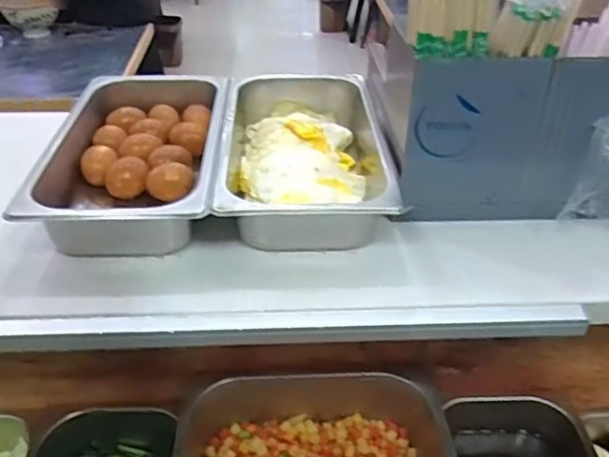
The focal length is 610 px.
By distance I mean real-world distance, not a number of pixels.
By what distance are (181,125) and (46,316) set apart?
305 millimetres

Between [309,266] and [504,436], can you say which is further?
[504,436]

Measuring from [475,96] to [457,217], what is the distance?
13.2cm

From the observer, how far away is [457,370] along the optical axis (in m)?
0.66

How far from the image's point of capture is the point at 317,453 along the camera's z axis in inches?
25.82

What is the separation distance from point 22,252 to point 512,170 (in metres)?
0.47

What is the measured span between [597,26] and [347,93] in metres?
0.31

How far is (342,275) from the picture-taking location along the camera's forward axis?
1.831 ft

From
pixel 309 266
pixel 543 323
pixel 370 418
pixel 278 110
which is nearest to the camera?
pixel 543 323

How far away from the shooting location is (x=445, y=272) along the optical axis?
0.56 m

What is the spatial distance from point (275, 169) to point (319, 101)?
0.18 meters

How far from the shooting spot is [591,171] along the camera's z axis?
56.0 cm

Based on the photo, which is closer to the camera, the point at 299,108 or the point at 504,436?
the point at 504,436

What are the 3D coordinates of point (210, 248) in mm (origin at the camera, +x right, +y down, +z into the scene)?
(-90, 19, 583)

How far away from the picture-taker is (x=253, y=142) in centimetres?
73.8

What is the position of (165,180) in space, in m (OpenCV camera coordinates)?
(-0.144, -0.050, 0.631)

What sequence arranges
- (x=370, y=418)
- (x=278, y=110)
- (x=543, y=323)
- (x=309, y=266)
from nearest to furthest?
1. (x=543, y=323)
2. (x=309, y=266)
3. (x=370, y=418)
4. (x=278, y=110)

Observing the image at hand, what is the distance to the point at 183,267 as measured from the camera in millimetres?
576

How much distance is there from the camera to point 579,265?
561 millimetres

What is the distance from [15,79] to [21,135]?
1257mm

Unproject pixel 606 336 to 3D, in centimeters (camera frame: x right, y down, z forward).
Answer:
(32.7, 11.7, 66.2)

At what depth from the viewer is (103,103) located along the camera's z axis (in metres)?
0.73
